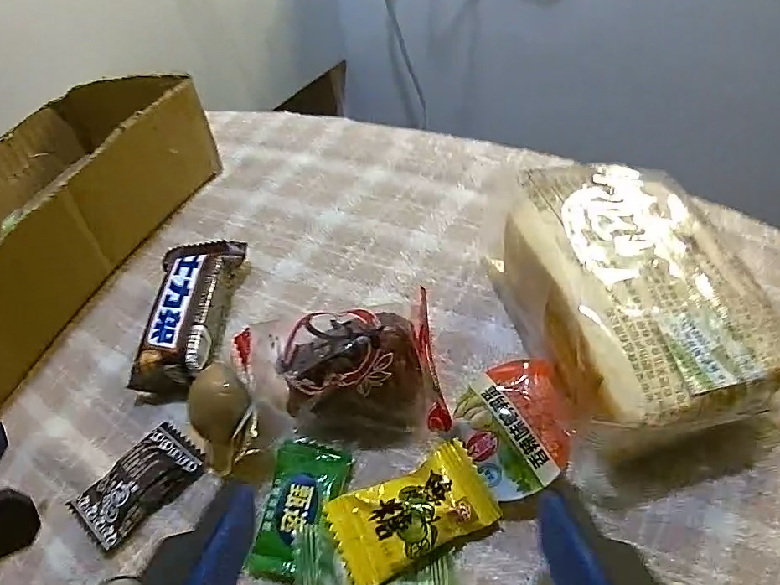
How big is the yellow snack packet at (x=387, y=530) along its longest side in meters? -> around 0.046 meters
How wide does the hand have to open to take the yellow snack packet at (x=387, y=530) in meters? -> around 0.024 meters
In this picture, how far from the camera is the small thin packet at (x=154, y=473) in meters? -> around 0.160 meters
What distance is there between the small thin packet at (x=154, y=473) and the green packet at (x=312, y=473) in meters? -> around 0.056 meters
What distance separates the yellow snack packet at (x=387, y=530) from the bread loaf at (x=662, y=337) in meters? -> around 0.100 meters
